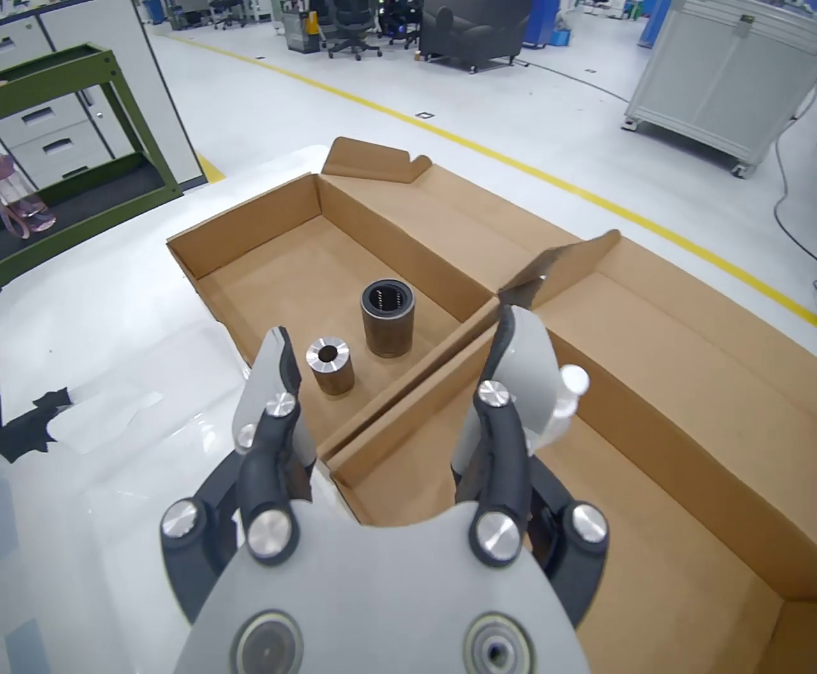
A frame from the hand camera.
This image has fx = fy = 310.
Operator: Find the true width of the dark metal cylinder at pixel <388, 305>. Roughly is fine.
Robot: about 5 centimetres
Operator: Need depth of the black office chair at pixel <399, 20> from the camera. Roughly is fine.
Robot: about 350 centimetres
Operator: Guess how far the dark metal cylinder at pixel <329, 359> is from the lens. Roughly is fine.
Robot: about 29 centimetres
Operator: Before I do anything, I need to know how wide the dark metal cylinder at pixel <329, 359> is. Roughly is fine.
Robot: about 3 centimetres
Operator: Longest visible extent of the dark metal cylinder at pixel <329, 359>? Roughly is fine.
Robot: about 6 centimetres
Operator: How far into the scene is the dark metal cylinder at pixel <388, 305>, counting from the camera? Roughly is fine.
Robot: about 32 centimetres
